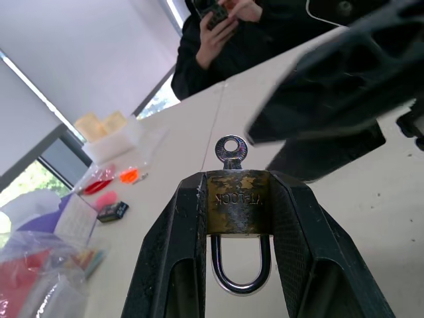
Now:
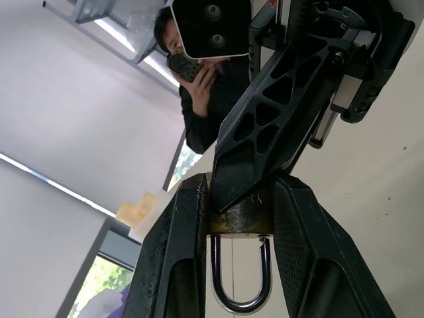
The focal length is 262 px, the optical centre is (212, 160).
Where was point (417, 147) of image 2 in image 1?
[422, 156]
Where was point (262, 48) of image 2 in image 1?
out of view
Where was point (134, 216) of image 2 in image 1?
[95, 131]
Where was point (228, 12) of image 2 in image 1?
out of view
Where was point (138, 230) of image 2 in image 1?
[94, 147]
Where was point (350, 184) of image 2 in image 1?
[343, 170]
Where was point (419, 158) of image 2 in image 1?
[421, 166]
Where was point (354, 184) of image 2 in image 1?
[346, 171]
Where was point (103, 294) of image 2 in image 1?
[37, 194]
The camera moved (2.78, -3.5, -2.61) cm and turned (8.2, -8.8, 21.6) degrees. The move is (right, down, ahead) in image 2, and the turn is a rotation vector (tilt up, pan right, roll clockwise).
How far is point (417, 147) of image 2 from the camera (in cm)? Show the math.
Same point in image 1: (422, 156)
Lens distortion: small
Without the rotation = (422, 156) rotated by (-8.2, 8.8, -21.6) degrees = (481, 99)
Shift in x = 481 - 417 = 64 px
Pixels from centre = 481 - 212 = 269 px
Depth = (focal length · move right - pixels from centre · move ahead) / shift = (262 · 2.78 - 269 · (-2.61)) / 64 = (728.36 - (-702.09)) / 64 = 1430.45 / 64 = 22.4 cm
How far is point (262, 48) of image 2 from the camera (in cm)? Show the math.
Same point in image 1: out of view, so can't triangulate
Estimated depth ≈ 12.3 cm
